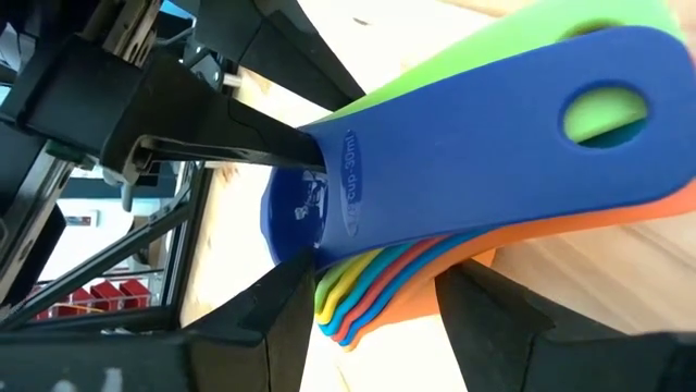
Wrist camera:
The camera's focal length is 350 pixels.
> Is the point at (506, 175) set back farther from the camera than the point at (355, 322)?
No.
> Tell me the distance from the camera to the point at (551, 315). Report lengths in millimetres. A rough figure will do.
About 64 mm.
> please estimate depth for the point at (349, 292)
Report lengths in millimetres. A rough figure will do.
About 101 mm.
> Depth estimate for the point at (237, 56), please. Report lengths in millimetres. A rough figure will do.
About 116 mm.
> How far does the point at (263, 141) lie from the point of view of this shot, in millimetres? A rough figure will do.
About 111 mm.
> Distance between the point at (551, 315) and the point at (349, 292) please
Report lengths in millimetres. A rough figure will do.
About 52 mm.
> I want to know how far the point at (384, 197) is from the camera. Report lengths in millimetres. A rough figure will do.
About 89 mm.
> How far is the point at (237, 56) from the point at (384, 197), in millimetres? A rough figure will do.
About 71 mm.
